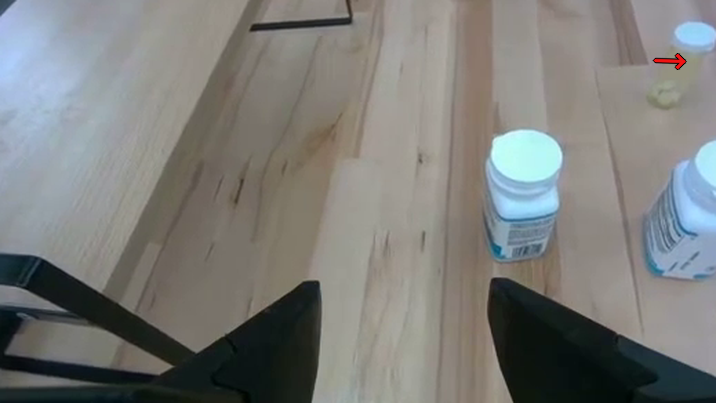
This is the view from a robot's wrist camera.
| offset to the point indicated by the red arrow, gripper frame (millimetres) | 220 to the right, 56 up, 244 forward |
